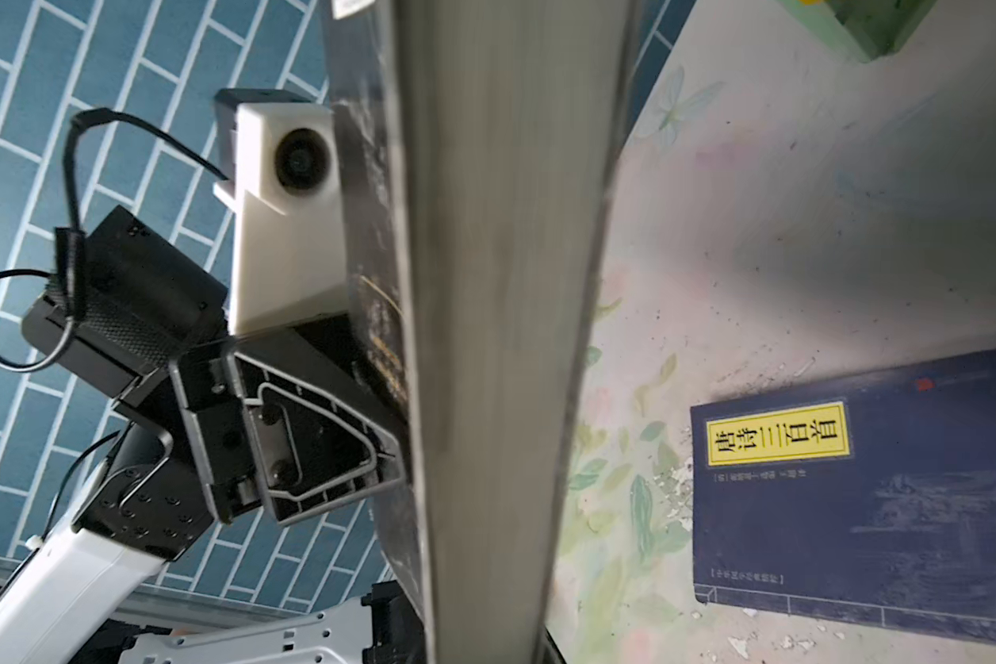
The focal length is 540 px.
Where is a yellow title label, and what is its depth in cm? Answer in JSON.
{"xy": [808, 431], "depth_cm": 33.7}
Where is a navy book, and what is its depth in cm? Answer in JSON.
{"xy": [871, 484], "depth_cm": 30.1}
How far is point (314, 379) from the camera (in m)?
0.20
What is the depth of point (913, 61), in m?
0.38
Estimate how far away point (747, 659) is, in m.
0.34
